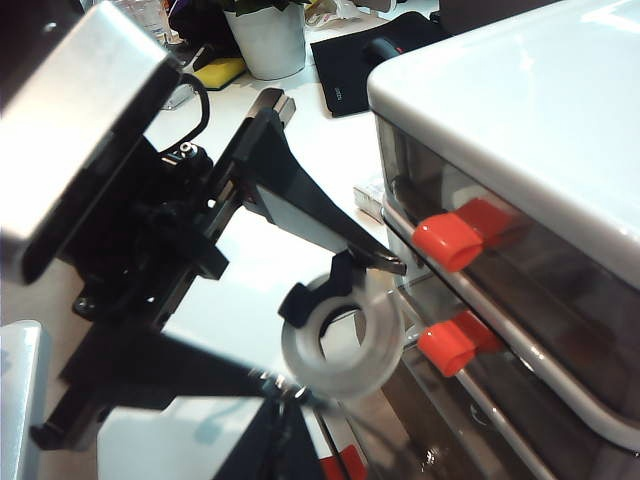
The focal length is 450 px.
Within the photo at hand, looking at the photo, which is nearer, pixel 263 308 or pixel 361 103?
pixel 263 308

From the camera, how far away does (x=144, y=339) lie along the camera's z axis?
0.163 meters

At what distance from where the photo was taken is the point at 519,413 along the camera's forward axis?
0.151 metres

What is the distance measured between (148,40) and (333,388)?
4.98 inches

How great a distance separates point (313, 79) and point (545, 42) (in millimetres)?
768

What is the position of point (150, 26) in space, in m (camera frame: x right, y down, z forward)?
(-0.444, -0.537, 1.158)

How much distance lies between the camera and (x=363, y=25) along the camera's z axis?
108.3 cm

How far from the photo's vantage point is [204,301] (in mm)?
450

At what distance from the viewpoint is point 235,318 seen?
0.424 metres

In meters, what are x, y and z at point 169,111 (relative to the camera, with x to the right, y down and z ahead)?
(-0.303, -0.246, 0.884)

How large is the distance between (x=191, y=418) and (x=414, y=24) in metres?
0.873

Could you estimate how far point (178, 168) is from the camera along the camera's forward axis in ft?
0.628

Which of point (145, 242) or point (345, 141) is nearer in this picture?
point (145, 242)

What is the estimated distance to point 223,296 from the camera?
1.477 ft

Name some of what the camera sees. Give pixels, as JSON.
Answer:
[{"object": "transparent tape", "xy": [325, 354]}]

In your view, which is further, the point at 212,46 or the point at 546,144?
the point at 212,46

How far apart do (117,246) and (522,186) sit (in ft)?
0.490

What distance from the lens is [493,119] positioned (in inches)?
4.74
